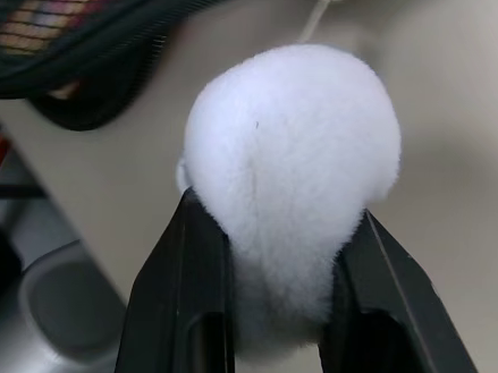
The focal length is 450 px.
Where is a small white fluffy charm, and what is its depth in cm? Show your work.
Pixel: (294, 136)
Edge pixels: (254, 57), (332, 277)
Size in the image = √((332 − 254)² + (277 − 57)²) = 233 px
True size ≈ 3.7 cm
Distance = focal length × true size ÷ size in the image = 450 × 3.7 ÷ 233 = 7.1 cm
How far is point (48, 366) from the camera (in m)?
0.286
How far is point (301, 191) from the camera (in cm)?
6.5
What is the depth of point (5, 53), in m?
0.155
